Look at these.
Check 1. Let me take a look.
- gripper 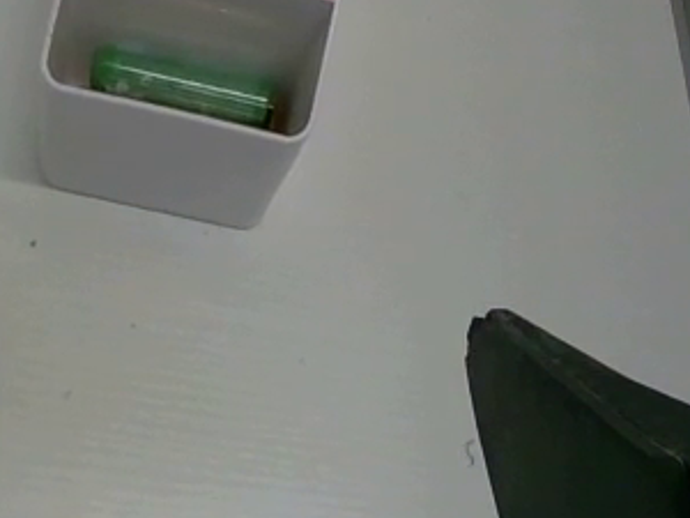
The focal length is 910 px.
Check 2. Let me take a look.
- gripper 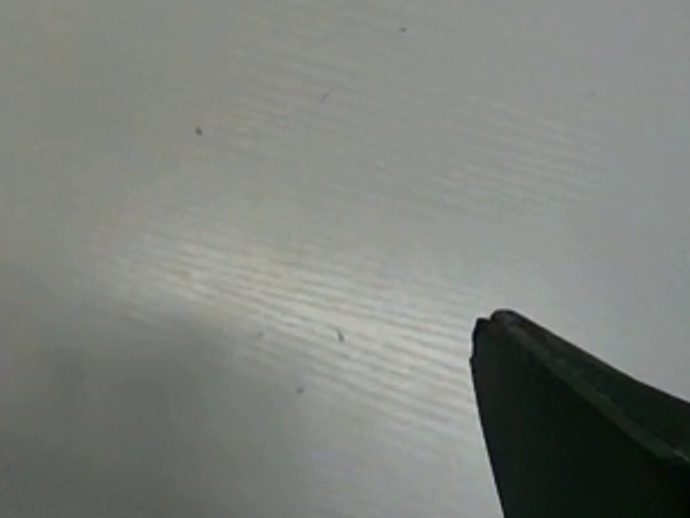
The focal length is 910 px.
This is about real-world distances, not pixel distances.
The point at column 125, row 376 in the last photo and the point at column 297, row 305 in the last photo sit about 2.2 in from each other.
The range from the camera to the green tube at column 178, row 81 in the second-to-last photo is 13.3 in.
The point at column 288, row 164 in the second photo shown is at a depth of 11.2 in.
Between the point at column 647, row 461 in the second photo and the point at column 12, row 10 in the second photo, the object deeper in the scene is the point at column 12, row 10 in the second photo.
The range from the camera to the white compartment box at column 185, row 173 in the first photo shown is 12.9 in.
